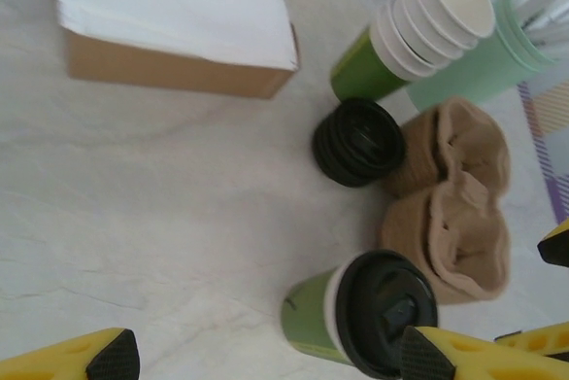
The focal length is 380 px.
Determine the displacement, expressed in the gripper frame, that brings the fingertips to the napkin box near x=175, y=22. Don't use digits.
left: eight centimetres, then up: seven centimetres, then forward: twenty-nine centimetres
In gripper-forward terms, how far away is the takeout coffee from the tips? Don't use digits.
fourteen centimetres
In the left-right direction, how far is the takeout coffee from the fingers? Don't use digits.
right: four centimetres
